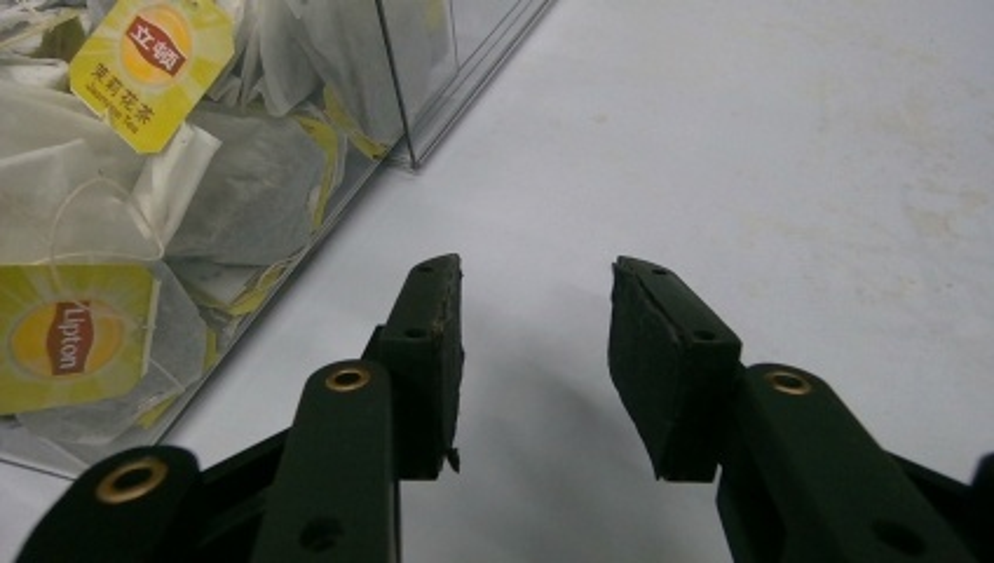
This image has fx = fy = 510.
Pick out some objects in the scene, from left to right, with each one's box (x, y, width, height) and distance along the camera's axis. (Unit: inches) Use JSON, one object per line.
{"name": "yellow Lipton tea bag", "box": [0, 265, 159, 150], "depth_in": 3.6}
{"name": "clear plastic box", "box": [0, 0, 551, 476], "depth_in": 5.8}
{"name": "yellow Lipton tea bag", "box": [70, 0, 164, 152], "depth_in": 4.0}

